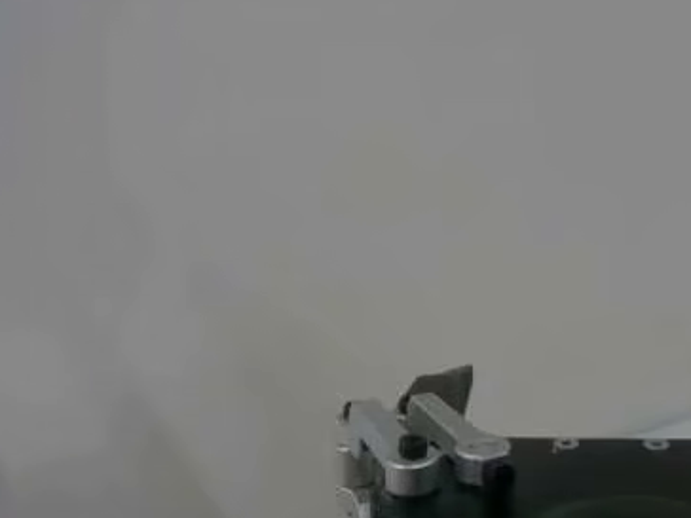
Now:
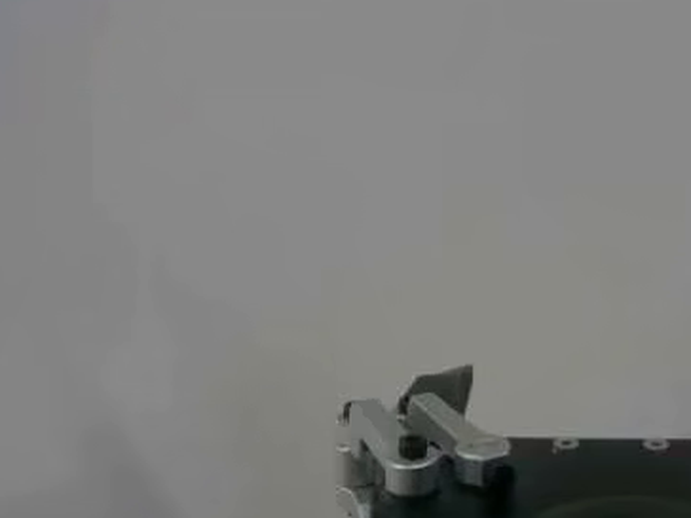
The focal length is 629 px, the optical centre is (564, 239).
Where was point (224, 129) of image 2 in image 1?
[249, 97]
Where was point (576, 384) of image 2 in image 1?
[592, 354]
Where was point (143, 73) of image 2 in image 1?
[169, 39]
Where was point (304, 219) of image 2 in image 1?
[326, 186]
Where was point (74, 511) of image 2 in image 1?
[106, 467]
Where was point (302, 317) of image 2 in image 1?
[324, 284]
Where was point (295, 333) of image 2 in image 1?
[317, 298]
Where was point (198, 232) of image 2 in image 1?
[223, 198]
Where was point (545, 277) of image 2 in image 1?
[563, 248]
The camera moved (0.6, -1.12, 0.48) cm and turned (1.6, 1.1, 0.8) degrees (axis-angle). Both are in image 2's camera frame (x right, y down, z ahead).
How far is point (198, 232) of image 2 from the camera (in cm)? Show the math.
Match in image 1: (223, 198)
Lens distortion: small
With the camera's turn undone = (223, 198) rotated by (-1.6, -1.1, -0.8) degrees = (207, 220)
Shift in y = 220 - 232 = -12 px
Pixels from centre = 220 - 239 = -19 px
Depth = (focal length * move down - pixels from centre * move ahead) / shift = (629 * (-1.12) - (-19) * 0.48) / (-12) = (-704.48 - (-9.12)) / (-12) = -695.36 / (-12) = 57.9 cm
